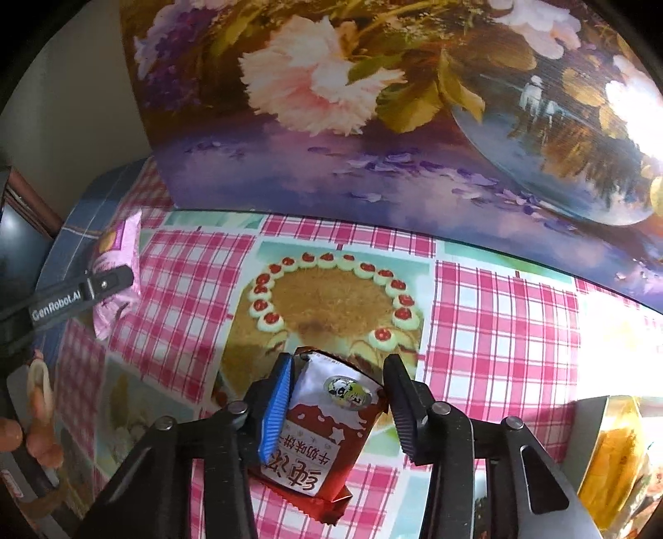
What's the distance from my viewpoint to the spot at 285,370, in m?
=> Its depth is about 0.098 m.
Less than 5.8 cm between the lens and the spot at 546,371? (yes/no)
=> No
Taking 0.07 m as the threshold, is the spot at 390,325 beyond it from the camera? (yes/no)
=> Yes
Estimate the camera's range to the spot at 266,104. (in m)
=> The spot at 266,104 sits about 0.113 m away.
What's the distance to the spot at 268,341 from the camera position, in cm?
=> That's 14.3 cm.
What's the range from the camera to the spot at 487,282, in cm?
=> Roughly 14.0 cm from the viewpoint.
